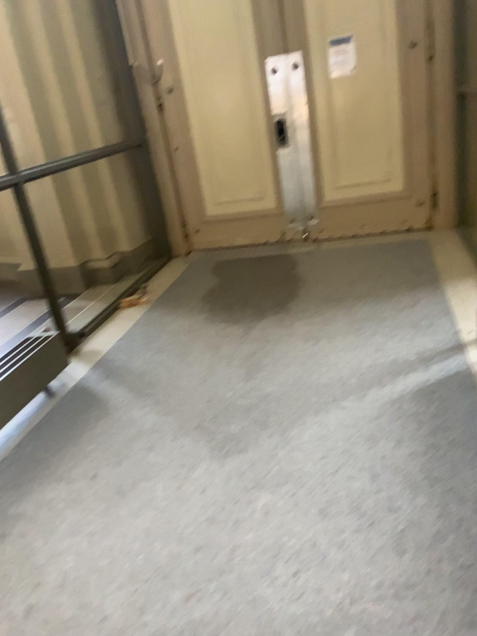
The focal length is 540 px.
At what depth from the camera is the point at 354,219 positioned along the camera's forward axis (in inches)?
196

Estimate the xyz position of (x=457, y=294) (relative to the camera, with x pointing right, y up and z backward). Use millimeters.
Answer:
(1377, 150, -3421)

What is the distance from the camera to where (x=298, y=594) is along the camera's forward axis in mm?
1604

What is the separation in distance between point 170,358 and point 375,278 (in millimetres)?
1662

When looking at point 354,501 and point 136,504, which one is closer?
point 354,501

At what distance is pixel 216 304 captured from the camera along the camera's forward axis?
13.2 ft

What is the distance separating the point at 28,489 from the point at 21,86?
3.26 meters

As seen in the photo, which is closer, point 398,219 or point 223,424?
point 223,424

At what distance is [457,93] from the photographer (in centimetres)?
438

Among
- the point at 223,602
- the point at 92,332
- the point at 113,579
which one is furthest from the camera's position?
the point at 92,332

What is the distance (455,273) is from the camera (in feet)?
12.4

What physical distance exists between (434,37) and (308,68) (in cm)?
101

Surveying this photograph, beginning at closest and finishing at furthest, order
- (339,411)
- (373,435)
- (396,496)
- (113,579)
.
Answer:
(113,579), (396,496), (373,435), (339,411)

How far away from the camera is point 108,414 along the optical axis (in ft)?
9.11

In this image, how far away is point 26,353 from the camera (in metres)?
2.86

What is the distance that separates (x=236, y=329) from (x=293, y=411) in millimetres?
1076

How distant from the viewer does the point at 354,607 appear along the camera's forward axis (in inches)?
60.5

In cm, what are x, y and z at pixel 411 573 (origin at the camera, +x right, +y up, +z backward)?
(51, -76, -161)

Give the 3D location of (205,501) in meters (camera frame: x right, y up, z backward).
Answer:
(-0.12, -0.69, -2.04)

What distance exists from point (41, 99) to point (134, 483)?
12.2 ft

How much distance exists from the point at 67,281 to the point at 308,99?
8.84 ft

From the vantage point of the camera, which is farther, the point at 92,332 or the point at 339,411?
the point at 92,332

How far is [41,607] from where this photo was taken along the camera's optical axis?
5.60ft
